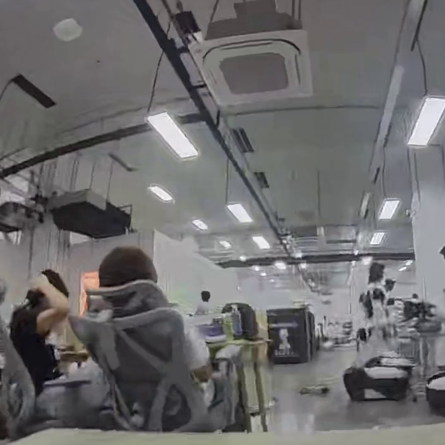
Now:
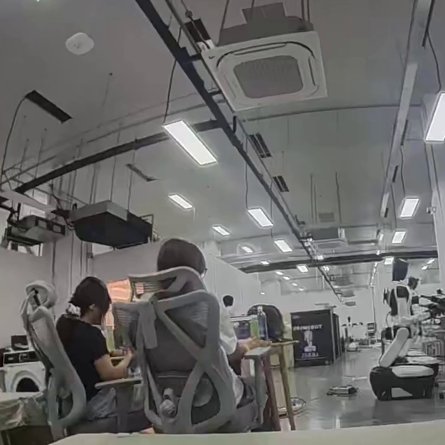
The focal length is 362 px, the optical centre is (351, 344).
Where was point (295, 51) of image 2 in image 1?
[283, 49]
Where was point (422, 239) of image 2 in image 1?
[400, 241]
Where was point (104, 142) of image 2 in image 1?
[87, 130]
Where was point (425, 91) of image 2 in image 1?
[411, 95]
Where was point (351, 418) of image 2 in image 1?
[324, 418]
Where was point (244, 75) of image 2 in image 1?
[230, 70]
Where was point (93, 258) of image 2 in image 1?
[70, 247]
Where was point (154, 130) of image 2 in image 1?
[137, 120]
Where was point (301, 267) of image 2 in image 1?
[279, 264]
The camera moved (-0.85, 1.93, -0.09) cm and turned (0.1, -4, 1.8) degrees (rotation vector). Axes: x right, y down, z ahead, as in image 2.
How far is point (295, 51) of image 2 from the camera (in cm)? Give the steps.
Match in image 1: (283, 49)
Lens distortion: too large to triangulate
Depth by eye ≈ 251.2 cm
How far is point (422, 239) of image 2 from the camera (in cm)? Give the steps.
Match in image 1: (400, 241)
Lens distortion: small
With the camera's turn undone = (400, 241) rotated by (-0.1, 4, -1.8) degrees = (423, 239)
Parallax in x = 423 - 422 = 1 px, too small to triangulate
Depth by eye ≈ 776.8 cm
